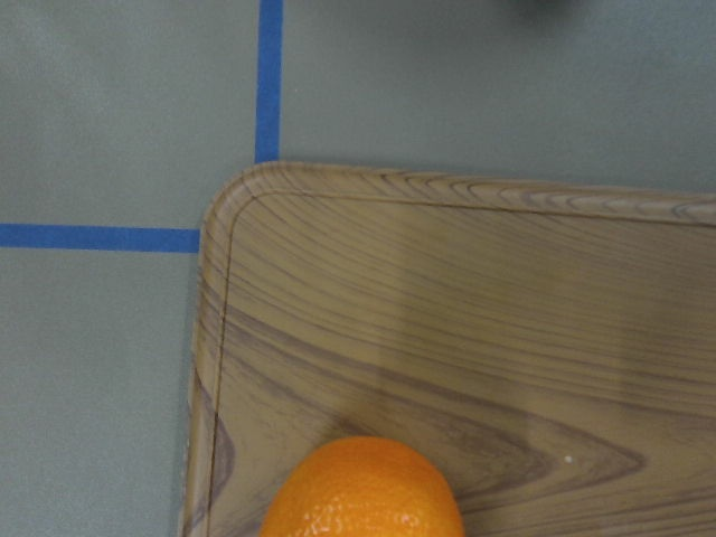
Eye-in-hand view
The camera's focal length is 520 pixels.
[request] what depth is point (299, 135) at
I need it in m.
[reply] 0.220 m
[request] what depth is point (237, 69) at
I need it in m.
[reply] 0.221 m
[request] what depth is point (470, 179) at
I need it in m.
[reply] 0.210 m
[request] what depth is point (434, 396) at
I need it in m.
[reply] 0.204 m
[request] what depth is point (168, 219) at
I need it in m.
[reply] 0.221 m
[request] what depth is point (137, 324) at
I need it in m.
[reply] 0.220 m
